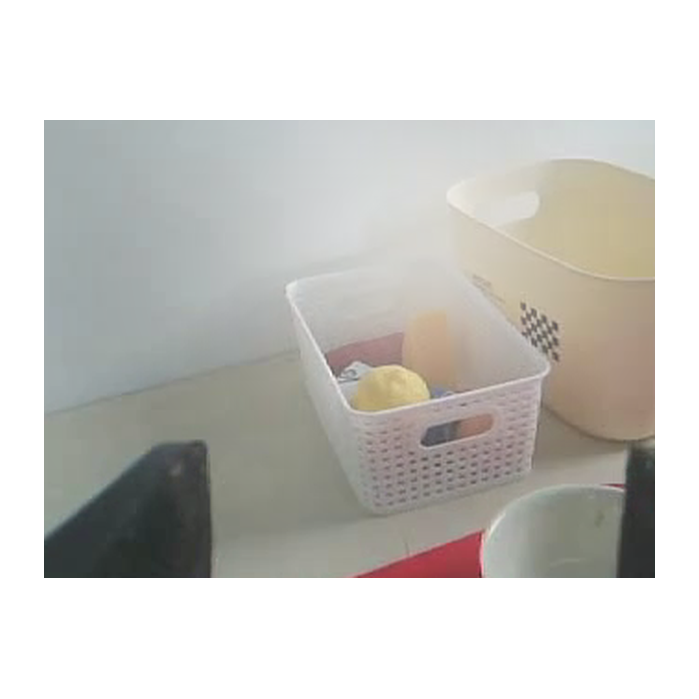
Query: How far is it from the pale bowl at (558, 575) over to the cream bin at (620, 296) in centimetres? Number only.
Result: 18.6
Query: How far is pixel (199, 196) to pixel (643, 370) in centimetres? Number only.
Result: 36.6
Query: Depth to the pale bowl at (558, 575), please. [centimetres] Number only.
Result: 54.9
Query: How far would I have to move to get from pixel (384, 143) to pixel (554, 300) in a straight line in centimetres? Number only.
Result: 21.6
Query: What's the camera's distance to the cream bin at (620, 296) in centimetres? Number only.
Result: 60.2
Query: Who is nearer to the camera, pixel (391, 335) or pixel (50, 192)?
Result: pixel (50, 192)
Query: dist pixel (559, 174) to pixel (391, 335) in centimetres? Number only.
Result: 21.8
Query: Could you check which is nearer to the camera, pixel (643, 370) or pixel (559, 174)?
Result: pixel (643, 370)
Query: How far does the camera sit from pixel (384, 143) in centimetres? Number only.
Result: 76.2
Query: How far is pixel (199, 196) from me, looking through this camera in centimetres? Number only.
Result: 72.7
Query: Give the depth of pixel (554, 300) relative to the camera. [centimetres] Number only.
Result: 64.8
